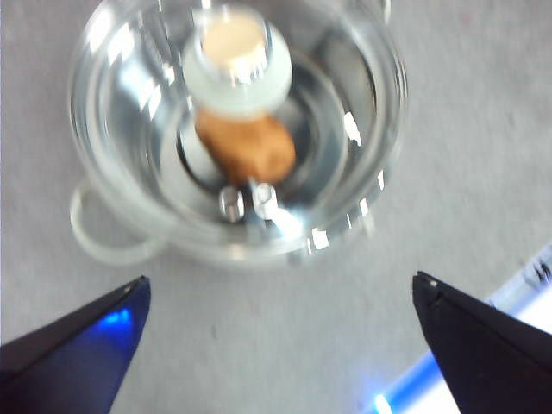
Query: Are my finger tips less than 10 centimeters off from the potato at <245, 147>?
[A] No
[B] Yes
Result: A
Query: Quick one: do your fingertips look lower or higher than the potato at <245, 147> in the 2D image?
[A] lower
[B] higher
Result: A
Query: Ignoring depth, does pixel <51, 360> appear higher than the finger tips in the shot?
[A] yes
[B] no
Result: B
